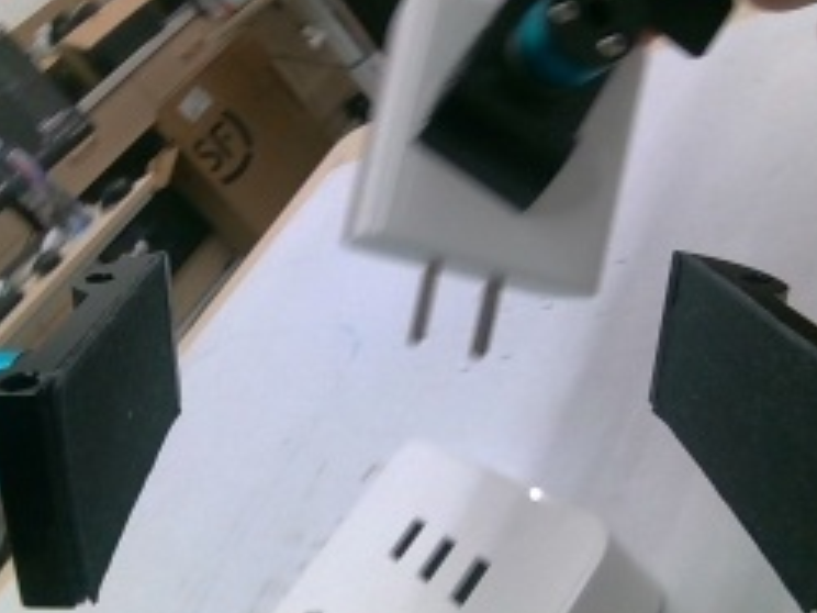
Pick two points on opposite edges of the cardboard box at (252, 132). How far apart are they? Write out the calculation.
True span ≈ 55.5 cm
Endpoints: (187, 193), (291, 97)
Apparent span = √((291 − 187)² + (193 − 97)²) = 142 px
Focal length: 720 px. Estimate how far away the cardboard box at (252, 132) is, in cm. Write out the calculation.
Depth = focal length × true span ÷ apparent span = 720 × 55.5 ÷ 142 = 281.4 cm
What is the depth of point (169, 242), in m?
2.70
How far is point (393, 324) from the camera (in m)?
0.36
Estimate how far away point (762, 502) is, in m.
0.09
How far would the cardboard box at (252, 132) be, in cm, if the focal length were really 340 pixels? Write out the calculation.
Depth = focal length × true span ÷ apparent span = 340 × 55.5 ÷ 142 = 132.9 cm
